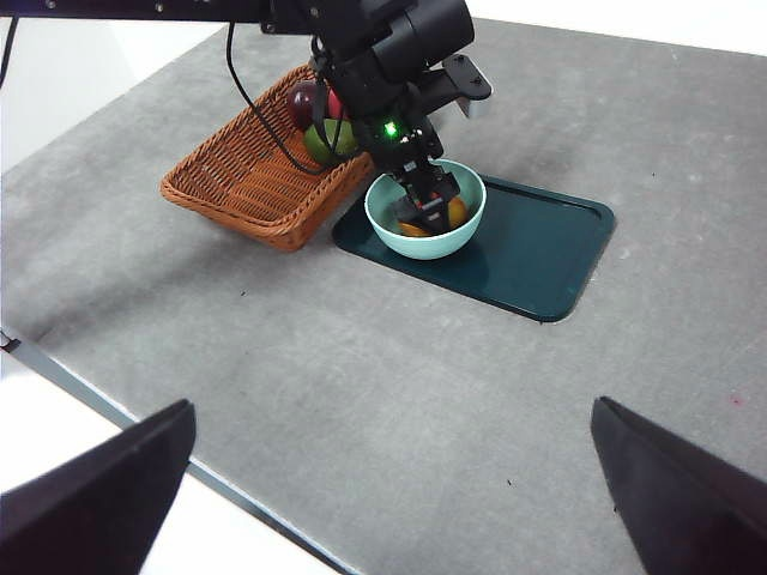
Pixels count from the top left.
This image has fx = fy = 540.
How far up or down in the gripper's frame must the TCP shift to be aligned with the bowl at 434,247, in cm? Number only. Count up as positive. -7.9
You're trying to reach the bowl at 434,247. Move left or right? right
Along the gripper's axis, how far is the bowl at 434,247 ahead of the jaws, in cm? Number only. 38.8
